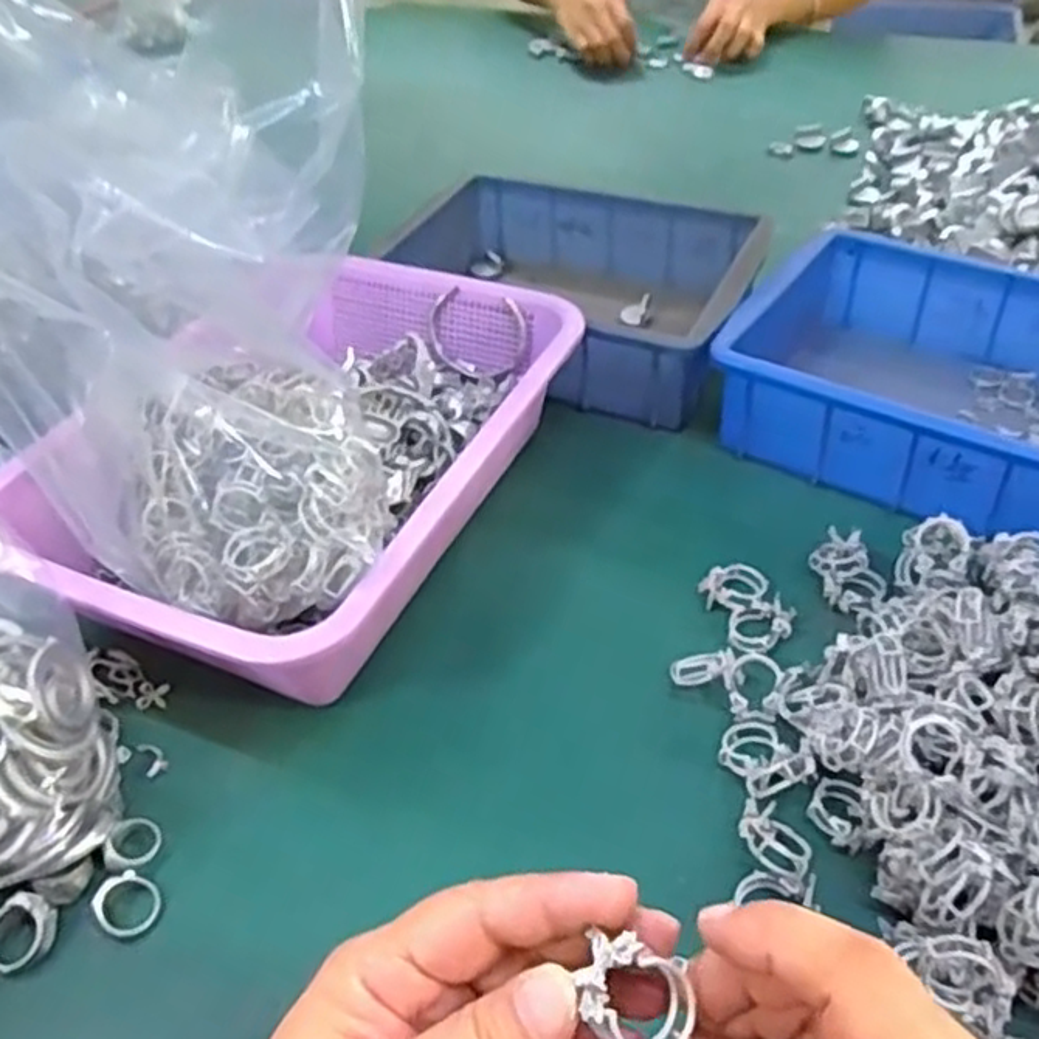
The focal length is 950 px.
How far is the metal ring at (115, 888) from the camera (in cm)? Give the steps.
Opposite edges: (90, 905), (163, 905)
True size ≈ 2.9 cm
Apparent size = 163 − 90 = 73 px
Depth = focal length × true size ÷ apparent size = 950 × 2.9 ÷ 73 = 37.7 cm
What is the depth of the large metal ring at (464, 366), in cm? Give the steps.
Opposite edges: (428, 334), (531, 334)
True size ≈ 6.4 cm
Apparent size = 531 − 428 = 103 px
Depth = focal length × true size ÷ apparent size = 950 × 6.4 ÷ 103 = 59.0 cm
